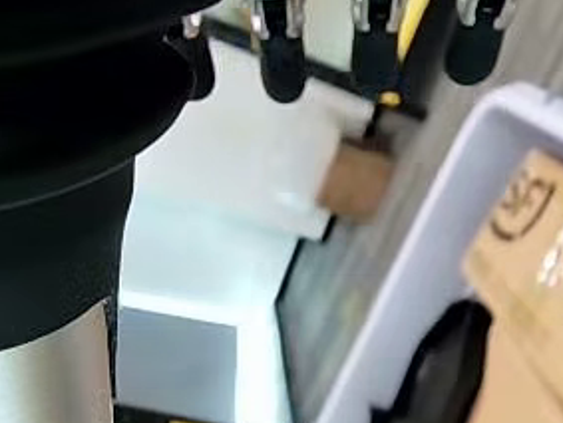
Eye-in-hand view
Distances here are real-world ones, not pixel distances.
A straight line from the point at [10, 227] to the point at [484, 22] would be 0.136 m long.
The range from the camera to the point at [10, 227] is 0.075 m.
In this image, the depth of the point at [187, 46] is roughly 0.116 m.
